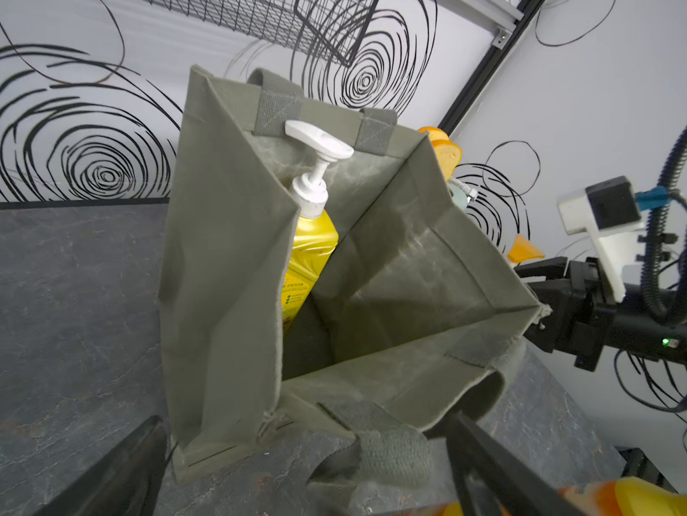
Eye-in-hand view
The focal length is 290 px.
sideways offset of the yellow white-pump bottle at <317, 237> from fingertips - 1.2 centimeters to the right
gripper advance to level with the yellow white-pump bottle at <317, 237> - 18.6 centimeters
